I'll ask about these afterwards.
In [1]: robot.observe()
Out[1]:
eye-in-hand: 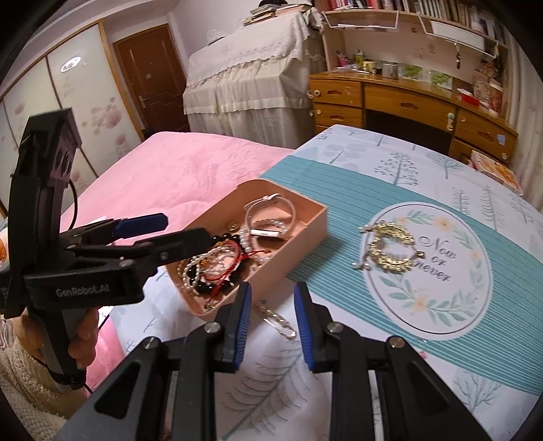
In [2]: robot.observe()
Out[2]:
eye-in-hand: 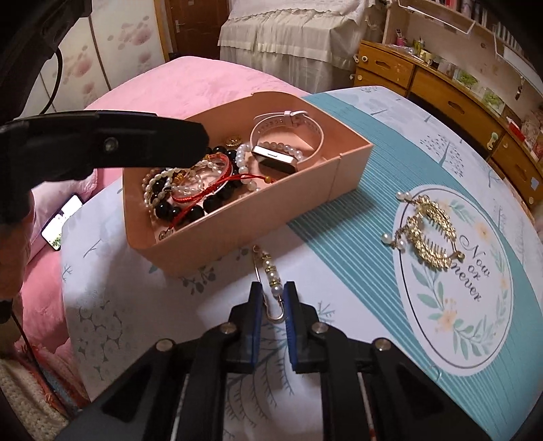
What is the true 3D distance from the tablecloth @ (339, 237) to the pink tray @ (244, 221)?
Around 7.2 cm, point to point.
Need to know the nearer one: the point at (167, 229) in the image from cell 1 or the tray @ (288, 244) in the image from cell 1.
The nearer one is the tray @ (288, 244) in the image from cell 1.
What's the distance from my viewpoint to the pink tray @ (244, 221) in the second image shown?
Close to 12.5 cm.
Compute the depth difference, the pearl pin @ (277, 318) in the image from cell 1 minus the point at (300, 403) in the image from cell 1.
The gap is 6.3 cm.
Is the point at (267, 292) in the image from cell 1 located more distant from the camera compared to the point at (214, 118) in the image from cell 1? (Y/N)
N
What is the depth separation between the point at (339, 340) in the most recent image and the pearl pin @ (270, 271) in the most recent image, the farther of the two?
Something like 7.0 cm.
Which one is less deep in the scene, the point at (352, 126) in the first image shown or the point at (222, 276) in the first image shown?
The point at (222, 276) in the first image shown, it seems.
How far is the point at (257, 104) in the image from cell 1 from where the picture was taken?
122.4 cm, roughly.
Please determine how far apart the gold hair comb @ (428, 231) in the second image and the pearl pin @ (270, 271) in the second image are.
approx 14.7 cm
